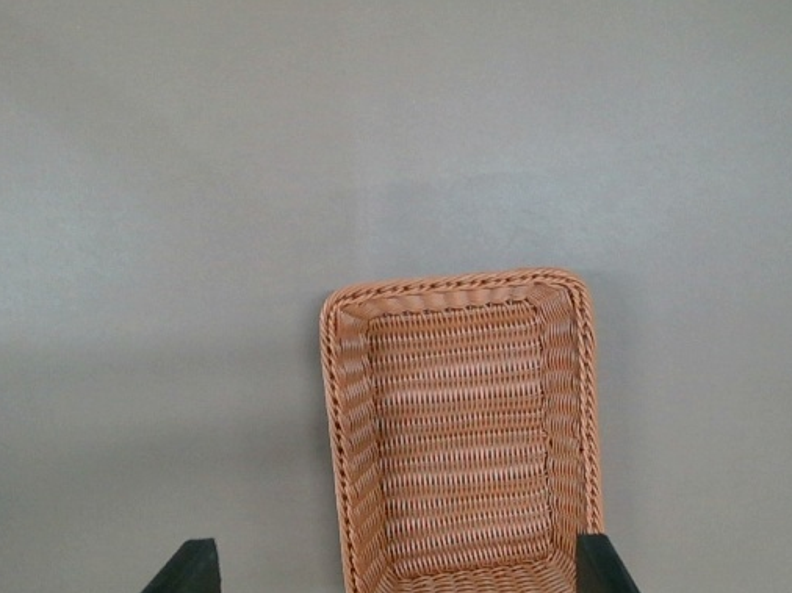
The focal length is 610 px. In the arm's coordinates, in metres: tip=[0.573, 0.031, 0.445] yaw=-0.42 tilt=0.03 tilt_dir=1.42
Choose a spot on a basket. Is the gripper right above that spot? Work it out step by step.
Basket: pixel (460, 377)
Where the gripper would land: (427, 349)
Error right in the picture ≈ 0.033 m
Error up in the picture ≈ -0.029 m
Picture right, in the arm's axes = (cos(yaw), sin(yaw)) = (cos(-0.42), sin(-0.42)) = (0.913, -0.408)
Picture up, in the arm's axes = (-sin(yaw), cos(yaw)) = (0.408, 0.913)
Move = error right × picture right + error up × picture up = 0.033 × (0.913, -0.408) + (-0.029) × (0.408, 0.913) = (0.018, -0.040) m
New position = tip + move = (0.573, 0.031) + (0.018, -0.040) = (0.591, -0.009) m
Distance to move = √(0.018² + (-0.040)²) = 0.044 m
Lined up (within 0.02 m)? 0.044 ≥ 0.02, so no
